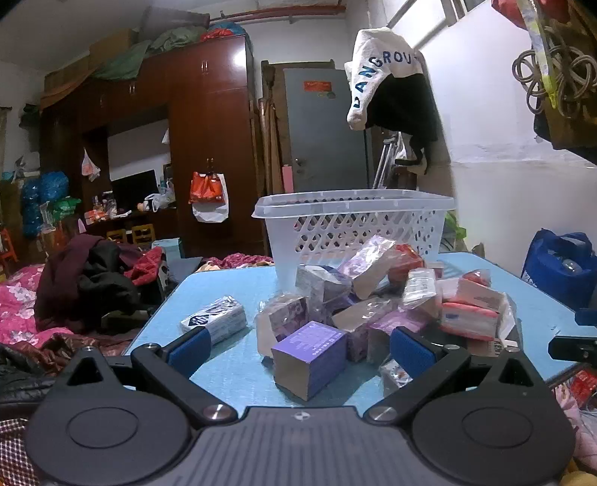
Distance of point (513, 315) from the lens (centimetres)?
22
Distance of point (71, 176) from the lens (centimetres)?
228
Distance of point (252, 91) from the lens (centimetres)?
249
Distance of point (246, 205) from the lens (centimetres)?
247
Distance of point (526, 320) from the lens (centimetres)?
25
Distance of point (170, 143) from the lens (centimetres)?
231
